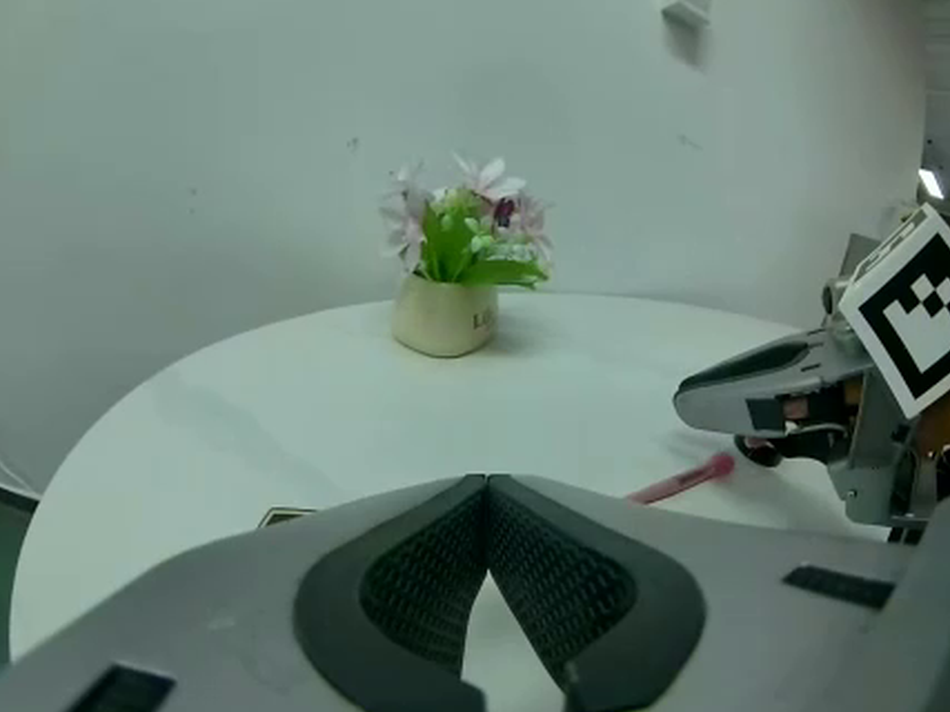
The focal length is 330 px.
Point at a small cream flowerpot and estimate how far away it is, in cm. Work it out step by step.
Pixel: (439, 319)
Opposite edges: (395, 310), (492, 326)
Apparent span = √((492 - 395)² + (326 - 310)²) = 98 px
Physical span ≈ 10.3 cm
Distance from the camera = focal length × physical span / apparent span = 330 × 10.3 / 98 = 34.7 cm
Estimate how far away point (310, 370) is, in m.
0.292
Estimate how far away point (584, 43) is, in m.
0.426
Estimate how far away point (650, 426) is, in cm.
26.7
